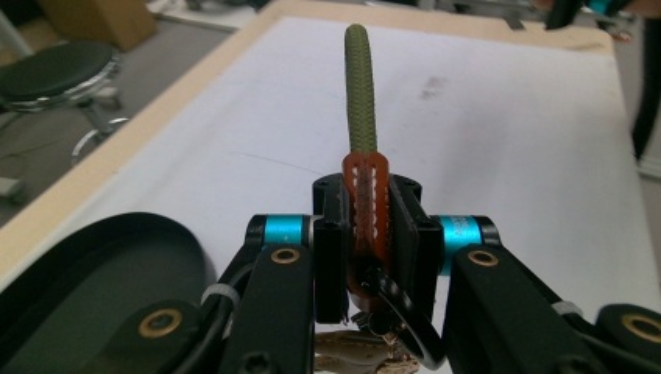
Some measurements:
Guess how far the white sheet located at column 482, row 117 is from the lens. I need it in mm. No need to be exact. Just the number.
386
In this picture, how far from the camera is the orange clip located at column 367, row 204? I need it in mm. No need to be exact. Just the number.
94
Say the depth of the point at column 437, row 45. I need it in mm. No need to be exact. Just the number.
494
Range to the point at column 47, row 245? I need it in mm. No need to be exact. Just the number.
318
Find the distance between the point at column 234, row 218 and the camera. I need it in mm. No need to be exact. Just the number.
322
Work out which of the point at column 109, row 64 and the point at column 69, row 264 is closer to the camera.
point at column 69, row 264
